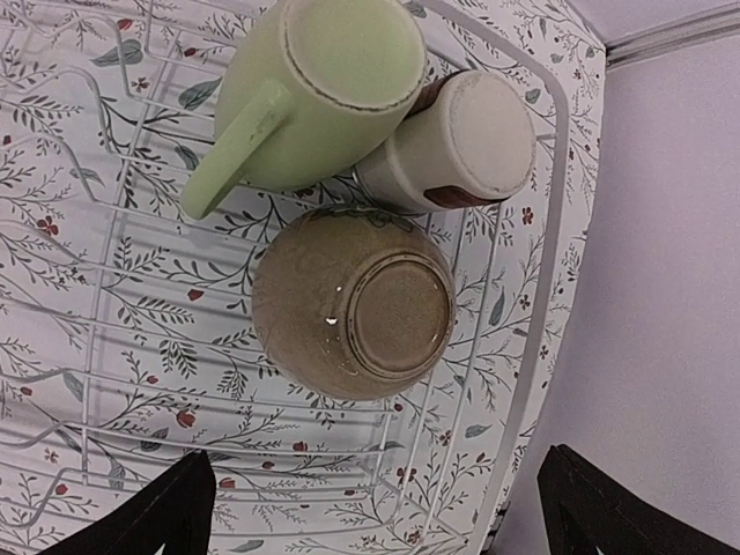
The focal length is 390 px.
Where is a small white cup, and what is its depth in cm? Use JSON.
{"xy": [460, 153], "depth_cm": 16.2}
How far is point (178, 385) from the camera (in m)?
0.21
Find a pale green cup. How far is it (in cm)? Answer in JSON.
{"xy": [325, 75], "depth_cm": 11.4}
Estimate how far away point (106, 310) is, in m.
0.19
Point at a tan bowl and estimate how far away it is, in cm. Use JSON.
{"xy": [353, 291], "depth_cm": 16.6}
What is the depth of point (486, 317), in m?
0.32
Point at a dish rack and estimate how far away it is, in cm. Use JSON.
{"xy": [338, 468], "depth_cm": 26.6}
